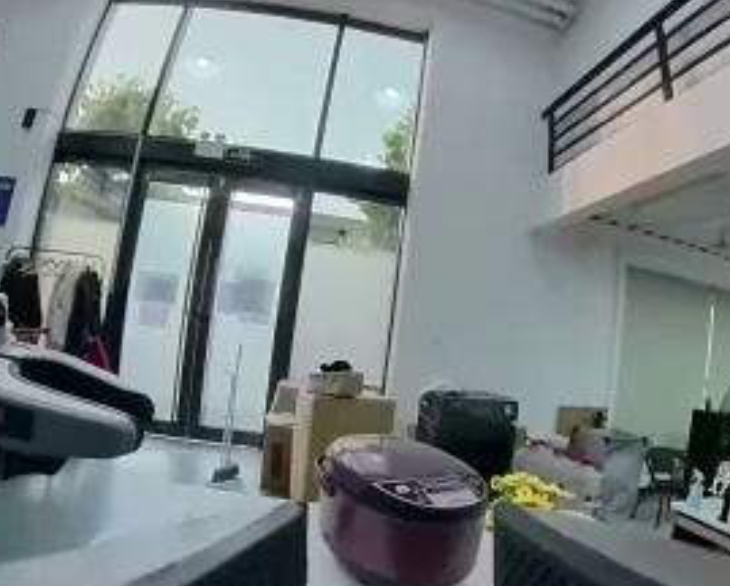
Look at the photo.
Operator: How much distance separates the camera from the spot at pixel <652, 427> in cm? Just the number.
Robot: 390
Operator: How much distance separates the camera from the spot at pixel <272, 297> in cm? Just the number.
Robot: 372
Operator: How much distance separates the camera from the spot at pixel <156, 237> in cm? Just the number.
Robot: 363
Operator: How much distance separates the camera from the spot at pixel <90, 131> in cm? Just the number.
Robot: 358
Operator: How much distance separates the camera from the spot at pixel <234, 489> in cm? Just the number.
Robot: 258
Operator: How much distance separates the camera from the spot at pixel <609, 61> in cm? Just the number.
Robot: 287
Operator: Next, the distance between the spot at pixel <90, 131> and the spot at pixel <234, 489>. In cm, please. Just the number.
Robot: 359
